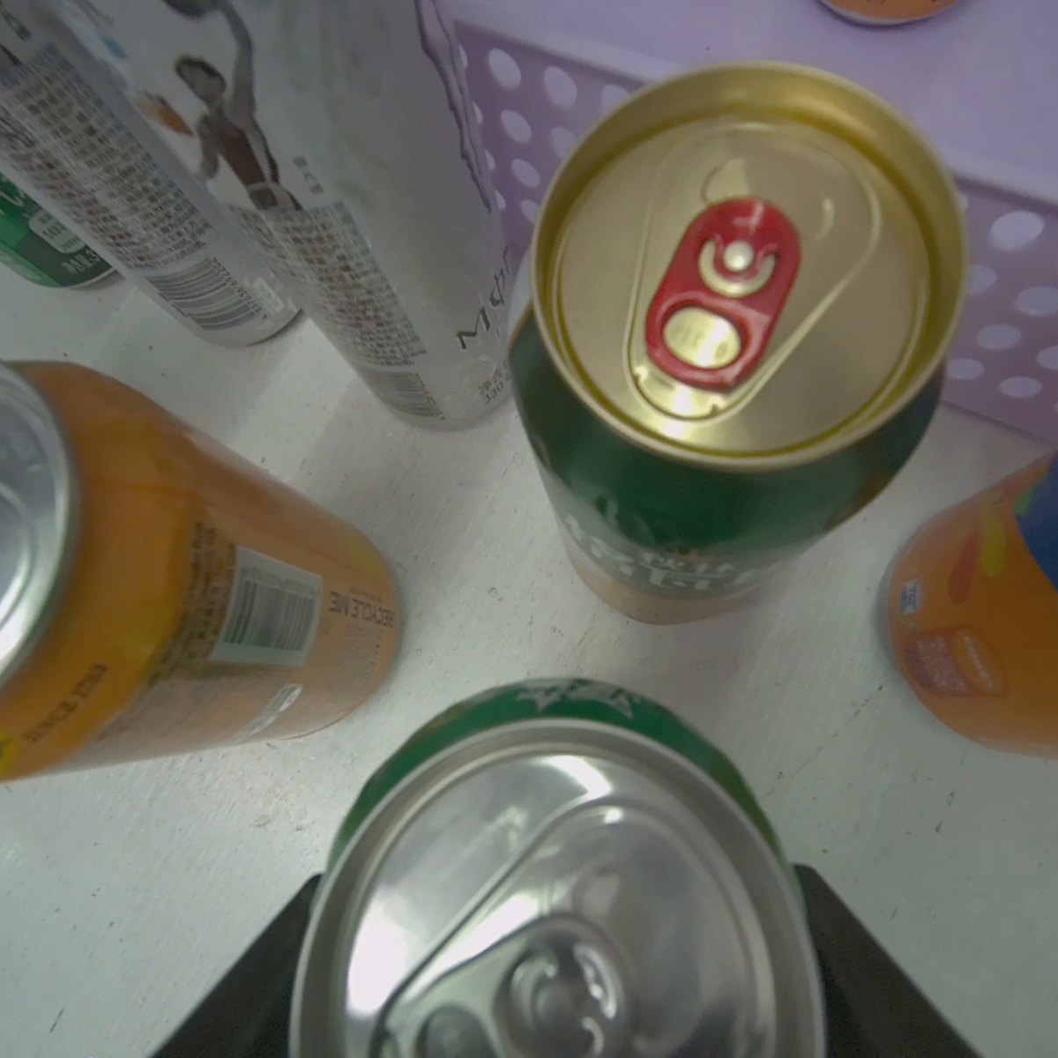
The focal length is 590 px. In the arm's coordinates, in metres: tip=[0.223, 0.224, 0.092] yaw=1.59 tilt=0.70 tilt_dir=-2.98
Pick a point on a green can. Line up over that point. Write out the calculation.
Green can: pixel (549, 824)
Spot straight below the gripper: (530, 892)
Gap right in the image ≈ 0.005 m
Gap up in the image ≈ 0.015 m
Image right, in the arm's axes = (cos(yaw), sin(yaw)) = (cos(1.59), sin(1.59)) = (-0.019, 1.000)
Image up, in the arm's axes = (-sin(yaw), cos(yaw)) = (-1.000, -0.019)
Move = gap right × image right + gap up × image up = 0.005 × (-0.019, 1.000) + 0.015 × (-1.000, -0.019) = (-0.015, 0.005) m
Goal = tip + move = (0.223, 0.224) + (-0.015, 0.005) = (0.208, 0.229) m
Length of the move = √((-0.015)² + 0.005²) = 0.016 m
Already lined up (within 0.02 m)? 0.016 < 0.02, so yes
